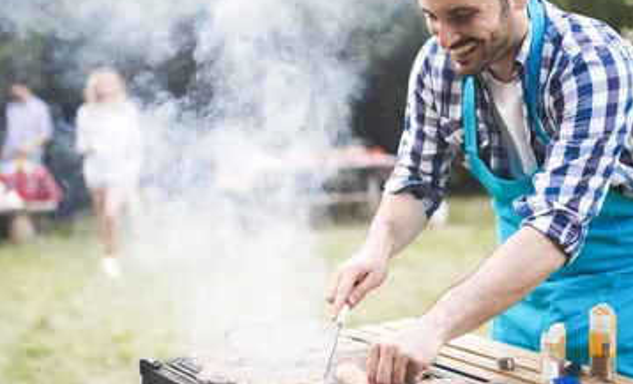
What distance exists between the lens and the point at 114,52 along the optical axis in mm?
12872

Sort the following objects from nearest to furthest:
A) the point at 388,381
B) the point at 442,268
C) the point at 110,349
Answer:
the point at 388,381, the point at 110,349, the point at 442,268

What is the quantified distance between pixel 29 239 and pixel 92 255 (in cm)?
158

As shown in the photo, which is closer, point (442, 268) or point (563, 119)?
point (563, 119)

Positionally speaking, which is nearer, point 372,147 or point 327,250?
point 327,250

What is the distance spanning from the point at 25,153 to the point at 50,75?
3192 millimetres

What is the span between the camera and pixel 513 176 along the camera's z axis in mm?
2623

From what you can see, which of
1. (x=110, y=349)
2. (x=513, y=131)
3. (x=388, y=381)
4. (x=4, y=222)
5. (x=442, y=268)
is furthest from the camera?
(x=4, y=222)

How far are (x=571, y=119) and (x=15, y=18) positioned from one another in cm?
1149

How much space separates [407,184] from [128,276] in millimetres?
6024

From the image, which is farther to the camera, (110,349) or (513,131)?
(110,349)

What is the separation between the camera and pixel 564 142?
2.20 meters

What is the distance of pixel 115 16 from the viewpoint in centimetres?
953

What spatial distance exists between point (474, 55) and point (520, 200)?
1.28 ft

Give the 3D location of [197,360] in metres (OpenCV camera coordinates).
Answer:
(-0.36, 0.50, 2.58)

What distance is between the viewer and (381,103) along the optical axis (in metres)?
13.9

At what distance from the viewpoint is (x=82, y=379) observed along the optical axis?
541cm

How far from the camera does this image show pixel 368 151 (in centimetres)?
1298

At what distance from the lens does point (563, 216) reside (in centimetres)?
215

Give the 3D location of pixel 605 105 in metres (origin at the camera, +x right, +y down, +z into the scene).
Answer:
(0.71, -0.21, 2.18)

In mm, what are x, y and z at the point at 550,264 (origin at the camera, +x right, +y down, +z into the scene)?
(567, 176, 2148)

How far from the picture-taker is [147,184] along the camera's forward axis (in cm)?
1233

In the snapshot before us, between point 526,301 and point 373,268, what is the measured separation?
558mm
